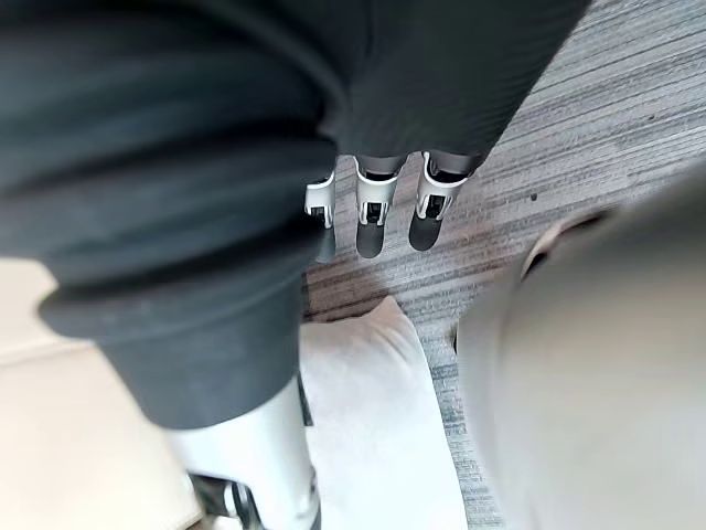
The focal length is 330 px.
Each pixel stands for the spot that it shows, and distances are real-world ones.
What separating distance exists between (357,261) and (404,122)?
50.2 cm

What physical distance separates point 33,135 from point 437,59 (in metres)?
0.062

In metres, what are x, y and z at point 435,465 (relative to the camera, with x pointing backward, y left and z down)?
(-0.429, -0.116, 0.239)

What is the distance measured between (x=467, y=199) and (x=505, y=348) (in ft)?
1.433

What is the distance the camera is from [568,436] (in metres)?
0.107

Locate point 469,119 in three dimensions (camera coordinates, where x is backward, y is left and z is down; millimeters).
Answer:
(-80, -30, -38)

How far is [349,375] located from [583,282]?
0.284m

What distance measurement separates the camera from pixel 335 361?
36.5 centimetres

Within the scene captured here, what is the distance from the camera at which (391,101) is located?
6.9cm

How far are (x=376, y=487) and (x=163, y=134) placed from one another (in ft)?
1.266

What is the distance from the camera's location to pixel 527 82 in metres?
0.072

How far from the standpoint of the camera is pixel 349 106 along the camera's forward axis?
0.217 feet

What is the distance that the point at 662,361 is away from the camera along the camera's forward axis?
0.306 ft

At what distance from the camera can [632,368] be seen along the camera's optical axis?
9.7cm

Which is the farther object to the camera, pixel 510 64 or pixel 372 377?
pixel 372 377

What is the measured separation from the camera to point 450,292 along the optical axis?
0.520 metres

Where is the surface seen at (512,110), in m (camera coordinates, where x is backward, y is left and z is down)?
(-0.082, -0.041, -0.041)

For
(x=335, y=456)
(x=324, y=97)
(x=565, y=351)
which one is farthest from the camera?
(x=335, y=456)

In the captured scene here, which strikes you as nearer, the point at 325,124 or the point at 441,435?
the point at 325,124

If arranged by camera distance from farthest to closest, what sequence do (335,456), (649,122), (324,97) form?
1. (649,122)
2. (335,456)
3. (324,97)

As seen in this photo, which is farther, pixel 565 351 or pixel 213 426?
pixel 565 351

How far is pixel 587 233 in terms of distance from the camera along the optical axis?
0.404ft

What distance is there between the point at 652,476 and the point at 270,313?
0.116 metres
